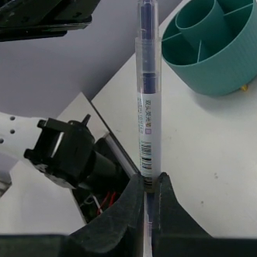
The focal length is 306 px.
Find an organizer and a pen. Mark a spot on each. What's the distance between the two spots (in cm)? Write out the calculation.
Organizer: at (227, 56), depth ≈ 38.7 cm
Pen: at (147, 92), depth ≈ 12.4 cm
Gap in the image plane ≈ 12.5 cm
Depth gap = 38.7 − 12.4 = 26.3 cm
Straight-line distance = √(gap in the image plane² + depth gap²) = √(12.5² + 26.3²) = 29.1 cm
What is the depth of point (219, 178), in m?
0.407
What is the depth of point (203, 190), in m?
0.414
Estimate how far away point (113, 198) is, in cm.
49.0
